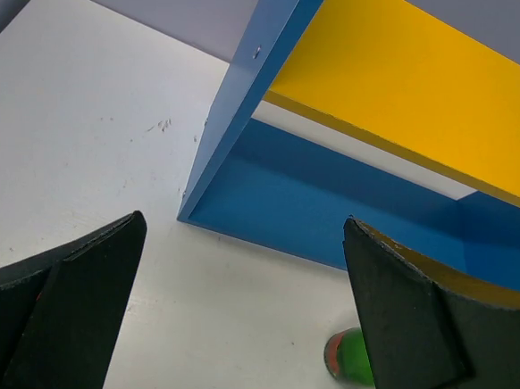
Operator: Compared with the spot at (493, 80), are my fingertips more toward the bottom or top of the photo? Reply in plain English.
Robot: The fingertips are nearer the bottom of the photo than the spot at (493, 80).
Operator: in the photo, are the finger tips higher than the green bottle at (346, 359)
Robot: Yes.
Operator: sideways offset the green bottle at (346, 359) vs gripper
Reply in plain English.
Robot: With respect to the gripper tips, the lateral displacement of the green bottle at (346, 359) is 111 mm to the right.
